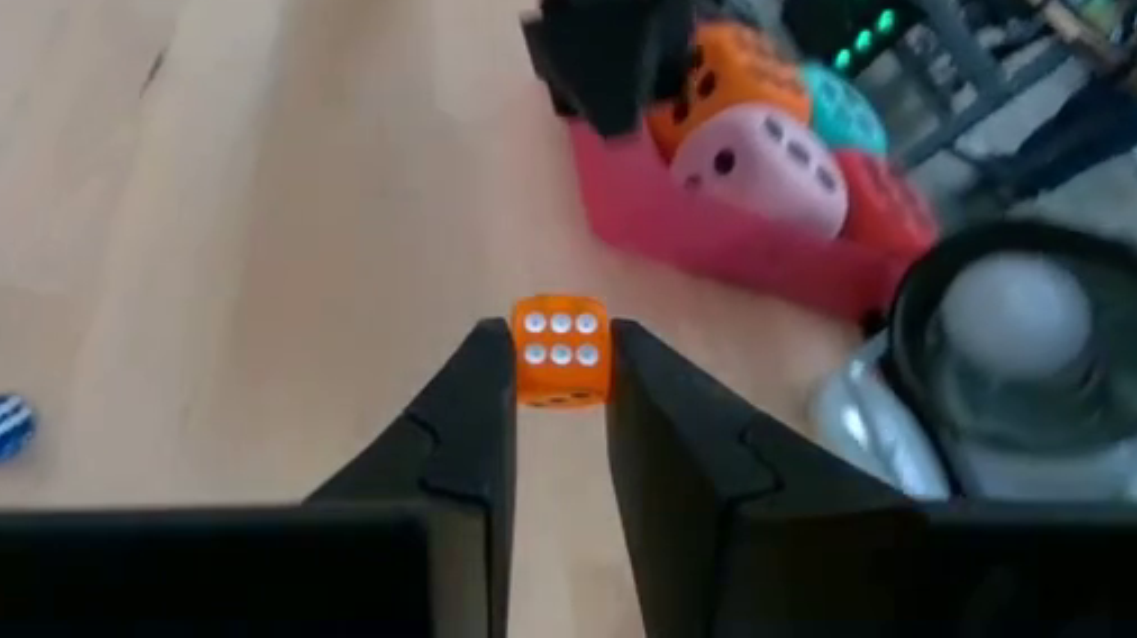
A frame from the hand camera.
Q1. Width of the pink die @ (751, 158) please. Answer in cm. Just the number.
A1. 9.7

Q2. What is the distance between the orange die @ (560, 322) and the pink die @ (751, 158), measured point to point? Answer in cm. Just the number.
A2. 34.9

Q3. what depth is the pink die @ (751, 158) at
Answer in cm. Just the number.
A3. 41.8

